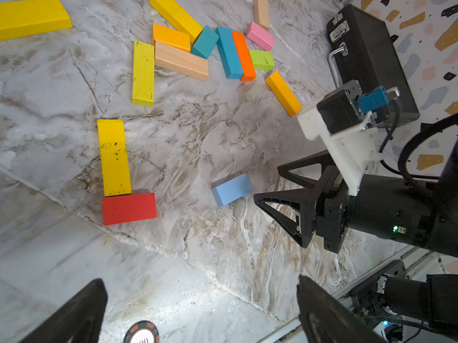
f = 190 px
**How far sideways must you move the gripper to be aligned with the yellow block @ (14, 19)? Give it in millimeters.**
Left by 215 mm.

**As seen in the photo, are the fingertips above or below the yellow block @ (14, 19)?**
Below.

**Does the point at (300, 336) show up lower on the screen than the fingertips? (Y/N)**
Y.

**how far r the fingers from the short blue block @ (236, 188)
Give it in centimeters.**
21.0 cm.

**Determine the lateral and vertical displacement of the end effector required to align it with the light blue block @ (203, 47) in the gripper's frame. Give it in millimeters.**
Right by 5 mm and up by 128 mm.

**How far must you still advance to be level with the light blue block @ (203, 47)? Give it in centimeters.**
32.8 cm.

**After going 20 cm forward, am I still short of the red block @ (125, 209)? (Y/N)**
N.

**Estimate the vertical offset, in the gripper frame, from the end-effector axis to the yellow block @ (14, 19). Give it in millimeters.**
Up by 142 mm.

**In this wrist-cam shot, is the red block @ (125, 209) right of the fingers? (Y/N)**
N.

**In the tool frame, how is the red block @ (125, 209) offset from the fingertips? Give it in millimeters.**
Left by 88 mm, down by 43 mm and forward by 123 mm.

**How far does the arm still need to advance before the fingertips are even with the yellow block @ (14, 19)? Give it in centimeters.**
21.5 cm.

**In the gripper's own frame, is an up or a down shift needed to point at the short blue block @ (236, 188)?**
Down.

